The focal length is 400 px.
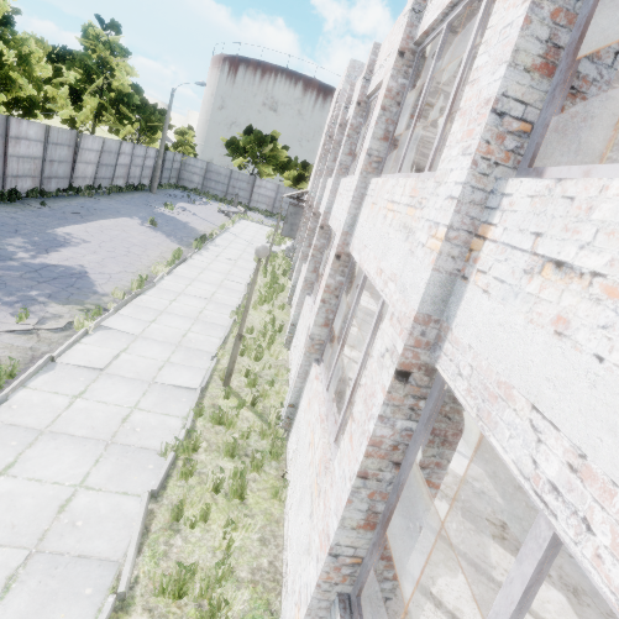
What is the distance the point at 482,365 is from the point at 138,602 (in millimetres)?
4999

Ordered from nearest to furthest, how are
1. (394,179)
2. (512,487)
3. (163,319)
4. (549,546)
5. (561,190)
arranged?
(549,546)
(561,190)
(394,179)
(512,487)
(163,319)

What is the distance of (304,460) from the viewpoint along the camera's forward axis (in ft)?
20.1

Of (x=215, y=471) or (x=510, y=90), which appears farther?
(x=215, y=471)

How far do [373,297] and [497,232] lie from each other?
14.9 meters

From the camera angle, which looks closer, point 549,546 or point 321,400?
point 549,546

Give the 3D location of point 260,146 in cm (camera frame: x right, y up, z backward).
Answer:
(-578, 1972, -4694)

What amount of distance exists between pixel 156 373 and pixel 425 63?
8271 millimetres

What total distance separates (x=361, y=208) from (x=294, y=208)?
64.2ft

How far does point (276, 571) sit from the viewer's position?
222 inches

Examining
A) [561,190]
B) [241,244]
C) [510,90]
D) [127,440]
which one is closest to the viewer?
[561,190]

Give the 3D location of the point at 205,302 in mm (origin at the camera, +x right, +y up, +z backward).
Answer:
(-3594, 317, -14362)

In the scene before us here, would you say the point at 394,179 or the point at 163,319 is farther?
the point at 163,319

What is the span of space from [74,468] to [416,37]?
8412 millimetres

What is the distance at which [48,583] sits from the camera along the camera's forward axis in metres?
4.89

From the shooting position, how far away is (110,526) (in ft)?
18.7

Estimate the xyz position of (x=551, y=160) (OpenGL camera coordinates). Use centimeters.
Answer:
(158, 98, -239)

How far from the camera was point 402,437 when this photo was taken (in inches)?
119

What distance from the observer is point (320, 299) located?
736 cm

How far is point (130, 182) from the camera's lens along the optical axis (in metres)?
34.6

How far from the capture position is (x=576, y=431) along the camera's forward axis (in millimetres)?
1424

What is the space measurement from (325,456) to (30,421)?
515 cm

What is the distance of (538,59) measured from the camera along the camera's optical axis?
2197 millimetres
